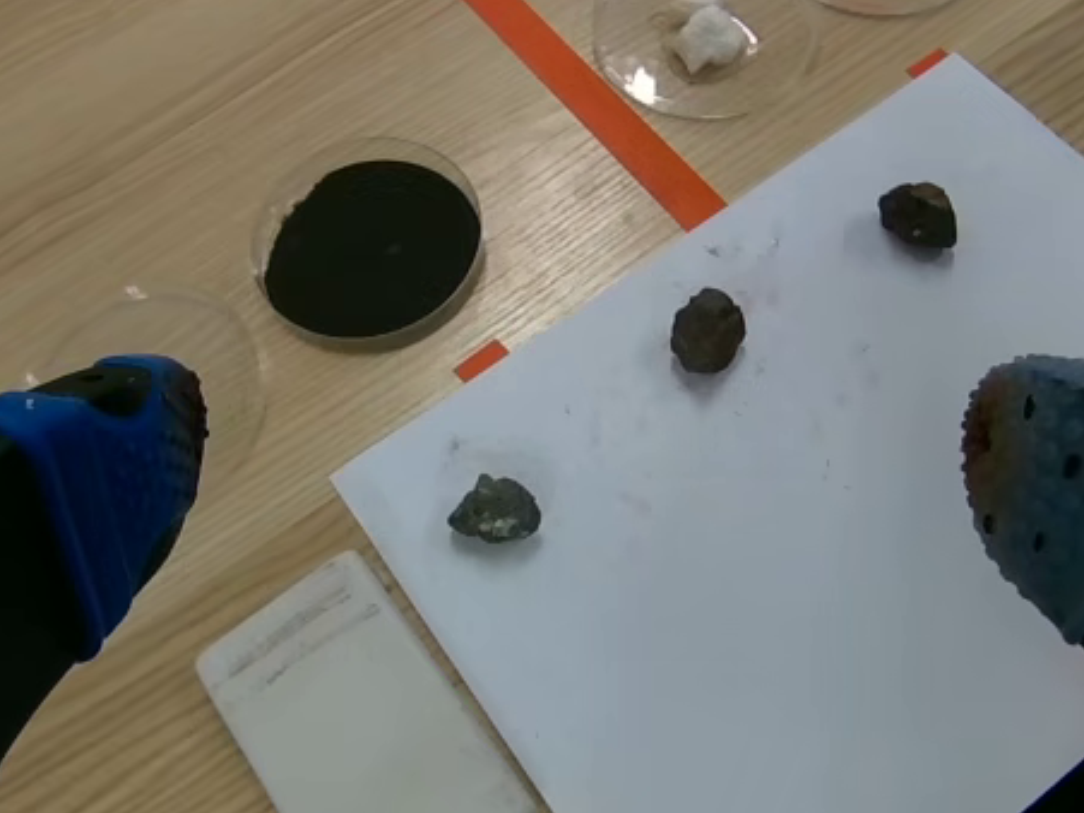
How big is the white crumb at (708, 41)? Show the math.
Real size ≈ 2.6 cm
Edges: (686, 65), (731, 19)
Apparent size = √((731 − 686)² + (65 − 19)²) = 64 px
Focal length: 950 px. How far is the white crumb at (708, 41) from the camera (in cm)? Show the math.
Distance from the camera = focal length × real size ÷ apparent size = 950 × 2.6 ÷ 64 = 38.6 cm
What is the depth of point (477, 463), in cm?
32.6
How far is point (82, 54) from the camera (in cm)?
42.1
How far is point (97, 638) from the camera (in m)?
0.09
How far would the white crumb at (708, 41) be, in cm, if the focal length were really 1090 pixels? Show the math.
Distance from the camera = focal length × real size ÷ apparent size = 1090 × 2.6 ÷ 64 = 44.3 cm
